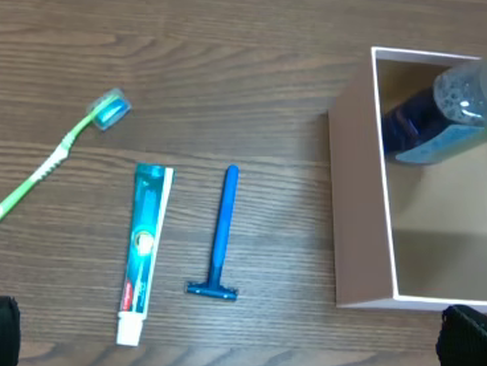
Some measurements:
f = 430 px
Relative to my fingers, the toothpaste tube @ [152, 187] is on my left.
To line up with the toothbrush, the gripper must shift left.
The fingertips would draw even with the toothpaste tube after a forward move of 0.248 m.
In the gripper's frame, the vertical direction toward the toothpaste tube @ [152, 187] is down.
